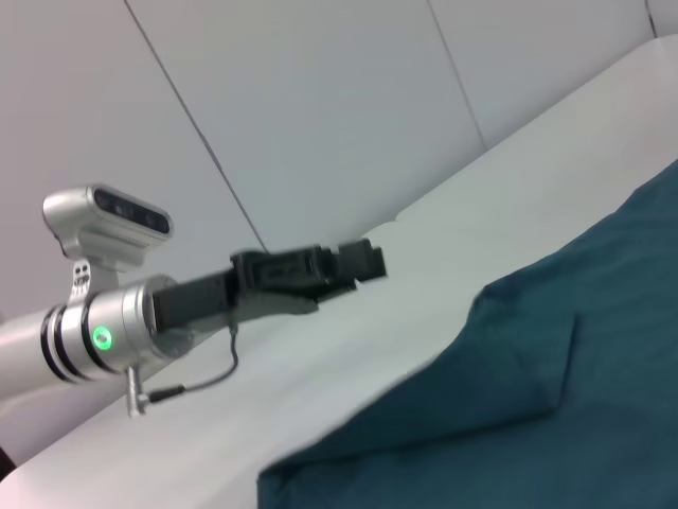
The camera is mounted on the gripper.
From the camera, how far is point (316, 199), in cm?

90.0 centimetres or so.

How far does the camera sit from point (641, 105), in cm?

84.5 centimetres, roughly.

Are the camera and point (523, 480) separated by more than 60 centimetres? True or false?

false

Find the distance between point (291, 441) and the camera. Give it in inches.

Depth: 21.3 inches.

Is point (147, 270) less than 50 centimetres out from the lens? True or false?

false

